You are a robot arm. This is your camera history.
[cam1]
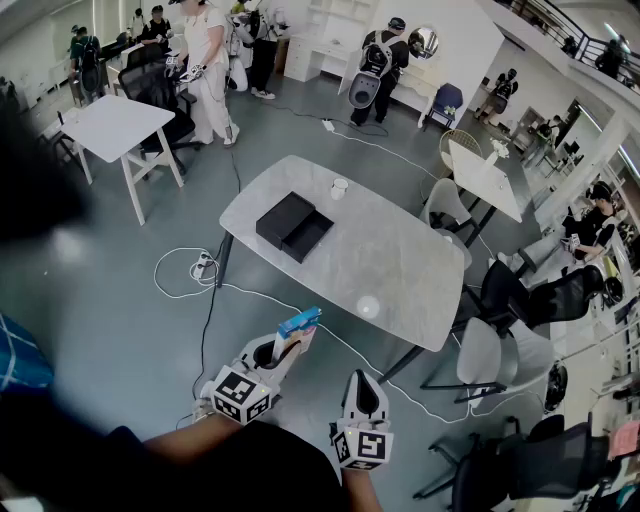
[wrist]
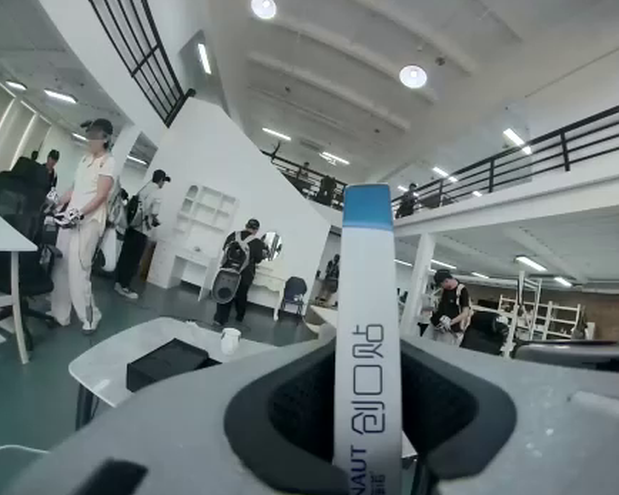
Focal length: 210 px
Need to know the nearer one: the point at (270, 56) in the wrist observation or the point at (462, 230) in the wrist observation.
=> point at (462, 230) in the wrist observation
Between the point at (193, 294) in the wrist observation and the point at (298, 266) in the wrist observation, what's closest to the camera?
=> point at (193, 294) in the wrist observation
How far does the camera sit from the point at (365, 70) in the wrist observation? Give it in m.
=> 4.67
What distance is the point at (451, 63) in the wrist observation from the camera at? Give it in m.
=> 3.34
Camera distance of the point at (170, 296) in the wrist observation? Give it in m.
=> 3.34
